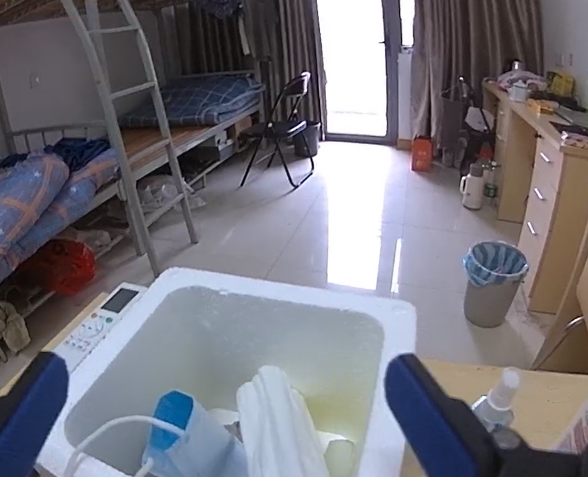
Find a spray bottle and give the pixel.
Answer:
(498,401)

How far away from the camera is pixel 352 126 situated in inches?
140.80

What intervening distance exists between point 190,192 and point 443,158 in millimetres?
2012

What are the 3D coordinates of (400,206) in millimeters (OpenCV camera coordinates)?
(675, -201, 2433)

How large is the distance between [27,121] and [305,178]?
1987 mm

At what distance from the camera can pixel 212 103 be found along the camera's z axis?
287.1 cm

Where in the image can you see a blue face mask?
[199,442]

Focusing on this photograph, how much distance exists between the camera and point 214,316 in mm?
265

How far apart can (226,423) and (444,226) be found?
2112 millimetres

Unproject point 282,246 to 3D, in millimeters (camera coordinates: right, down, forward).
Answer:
(-59, 43, 2045)

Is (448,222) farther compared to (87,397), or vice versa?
(448,222)

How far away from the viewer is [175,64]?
3530mm

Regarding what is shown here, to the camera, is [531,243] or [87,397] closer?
[87,397]

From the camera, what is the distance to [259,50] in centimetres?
303.9

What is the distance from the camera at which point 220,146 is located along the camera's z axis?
9.708 feet

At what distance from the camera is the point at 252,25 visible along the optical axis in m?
2.875

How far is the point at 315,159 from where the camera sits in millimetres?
3195

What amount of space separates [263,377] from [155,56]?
12.121 ft

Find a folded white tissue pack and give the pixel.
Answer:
(289, 442)

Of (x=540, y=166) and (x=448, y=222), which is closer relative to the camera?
(x=540, y=166)

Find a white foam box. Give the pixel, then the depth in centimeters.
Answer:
[394, 320], 22.6 centimeters
